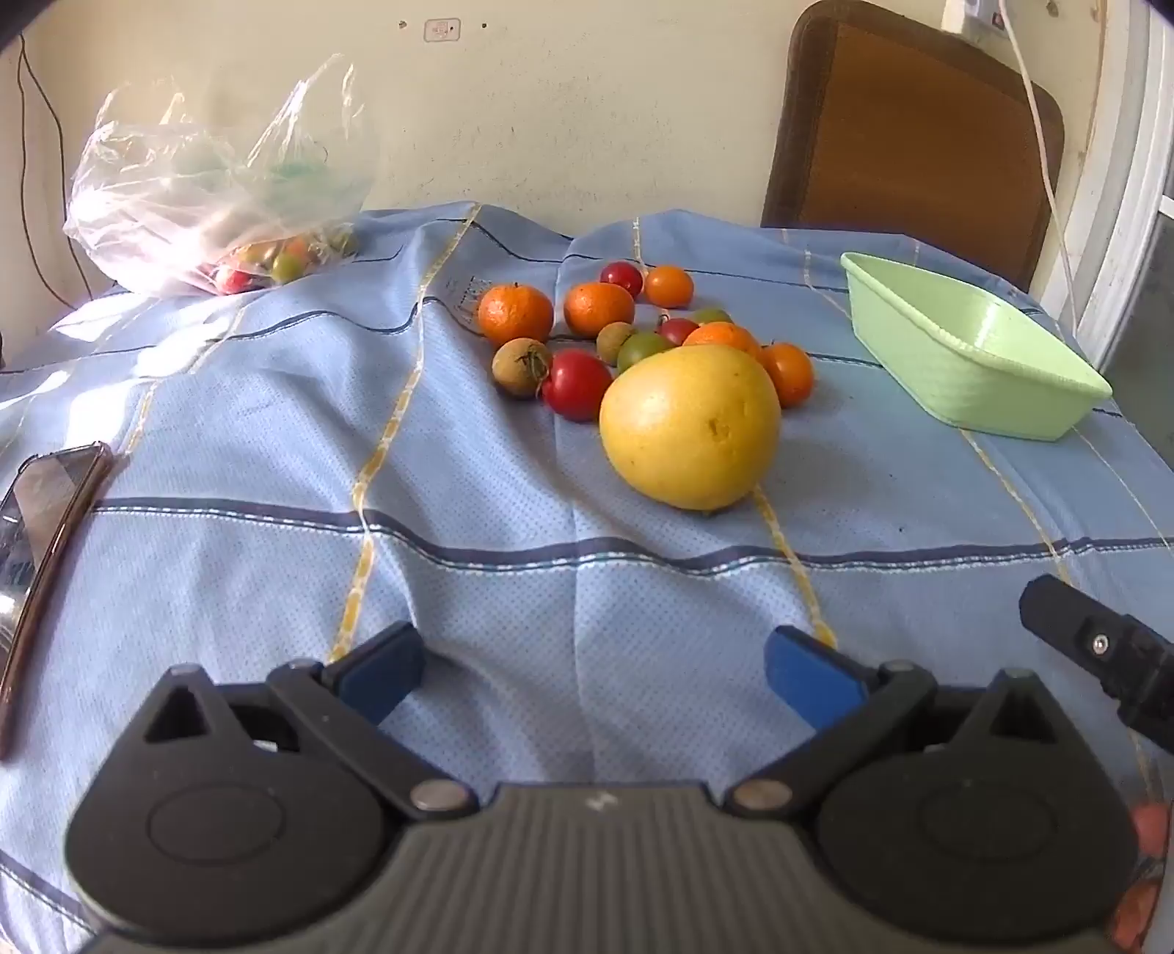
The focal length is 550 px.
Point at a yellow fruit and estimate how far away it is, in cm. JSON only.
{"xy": [690, 419], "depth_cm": 15.8}
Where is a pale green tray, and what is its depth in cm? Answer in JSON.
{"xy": [972, 359], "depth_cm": 21.6}
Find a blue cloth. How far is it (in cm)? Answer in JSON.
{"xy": [596, 627], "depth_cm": 15.4}
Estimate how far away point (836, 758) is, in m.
0.064
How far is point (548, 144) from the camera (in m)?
0.421
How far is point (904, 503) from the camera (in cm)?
20.6
